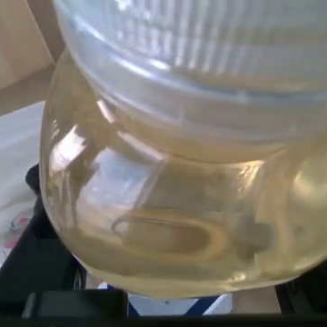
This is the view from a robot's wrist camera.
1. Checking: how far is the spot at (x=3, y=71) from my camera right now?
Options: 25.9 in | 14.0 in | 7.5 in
25.9 in
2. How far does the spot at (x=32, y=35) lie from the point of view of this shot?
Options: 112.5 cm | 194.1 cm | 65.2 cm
65.2 cm
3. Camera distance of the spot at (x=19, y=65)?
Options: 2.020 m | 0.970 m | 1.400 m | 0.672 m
0.672 m
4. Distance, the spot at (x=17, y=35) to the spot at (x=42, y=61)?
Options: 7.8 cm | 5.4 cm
7.8 cm
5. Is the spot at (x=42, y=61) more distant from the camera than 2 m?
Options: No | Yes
No
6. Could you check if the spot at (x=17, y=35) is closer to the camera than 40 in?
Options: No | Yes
Yes
